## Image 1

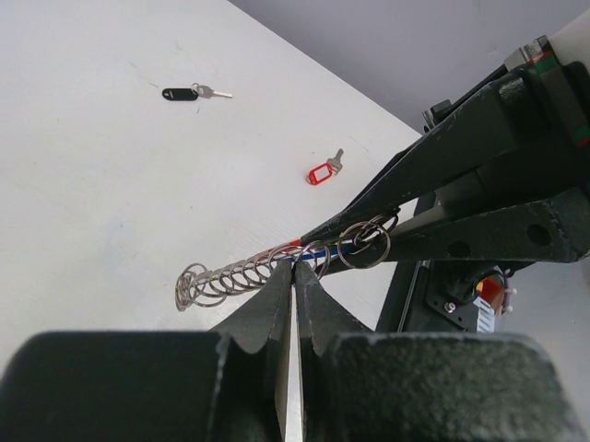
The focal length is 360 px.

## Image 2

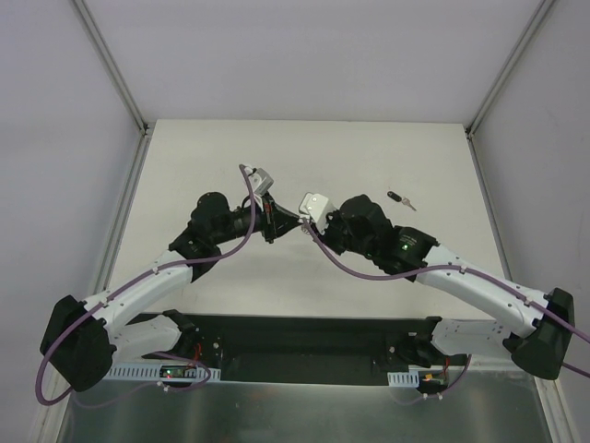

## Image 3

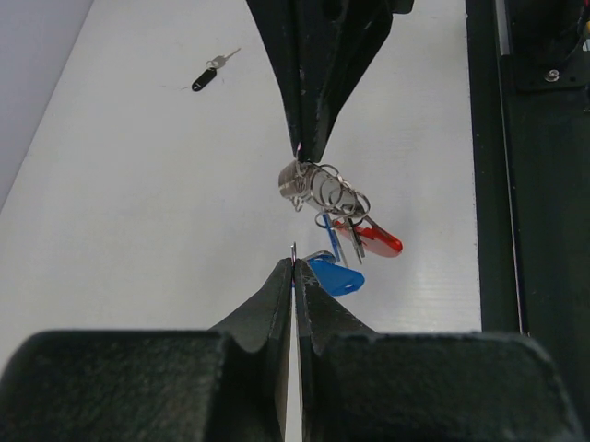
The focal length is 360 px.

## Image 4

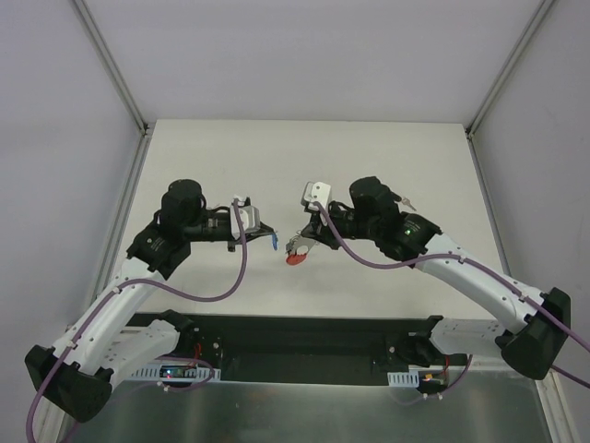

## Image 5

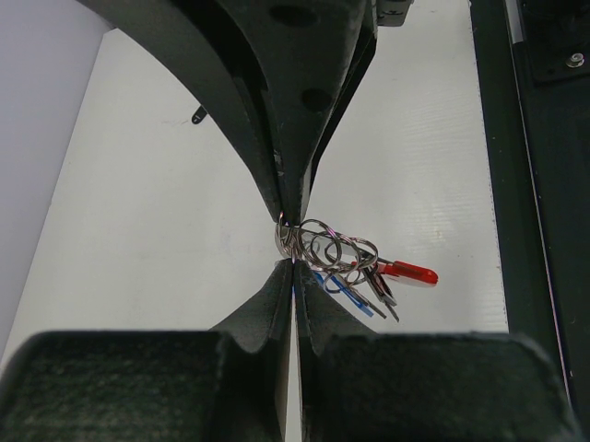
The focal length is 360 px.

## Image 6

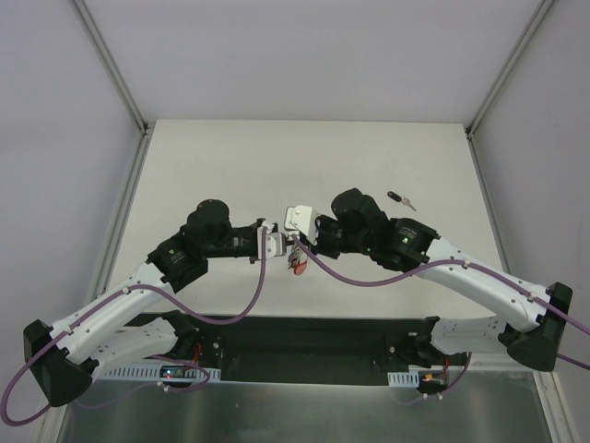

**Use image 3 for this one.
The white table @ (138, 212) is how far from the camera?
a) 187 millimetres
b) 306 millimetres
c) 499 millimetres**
c)

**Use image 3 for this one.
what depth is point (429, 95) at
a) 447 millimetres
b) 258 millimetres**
a)

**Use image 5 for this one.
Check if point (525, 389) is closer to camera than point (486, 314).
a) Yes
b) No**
a)

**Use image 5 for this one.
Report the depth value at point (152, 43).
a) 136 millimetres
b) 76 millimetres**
b)

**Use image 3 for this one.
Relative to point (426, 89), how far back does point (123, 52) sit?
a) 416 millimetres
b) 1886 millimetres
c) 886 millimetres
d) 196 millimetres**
d)

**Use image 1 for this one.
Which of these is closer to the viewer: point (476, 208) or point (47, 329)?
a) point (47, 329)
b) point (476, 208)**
b)

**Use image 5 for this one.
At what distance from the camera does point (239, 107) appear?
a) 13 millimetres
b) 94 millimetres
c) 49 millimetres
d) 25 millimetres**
b)

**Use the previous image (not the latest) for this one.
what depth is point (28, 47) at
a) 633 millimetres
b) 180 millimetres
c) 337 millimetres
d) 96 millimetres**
a)

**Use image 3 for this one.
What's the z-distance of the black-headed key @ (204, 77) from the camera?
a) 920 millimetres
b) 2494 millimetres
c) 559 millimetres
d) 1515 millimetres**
c)

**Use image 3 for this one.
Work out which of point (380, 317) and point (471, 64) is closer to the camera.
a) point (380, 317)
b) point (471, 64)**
a)

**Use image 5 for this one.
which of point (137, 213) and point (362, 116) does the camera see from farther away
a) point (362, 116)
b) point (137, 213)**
b)

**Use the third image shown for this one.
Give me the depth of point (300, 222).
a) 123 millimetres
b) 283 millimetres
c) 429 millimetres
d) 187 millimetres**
c)

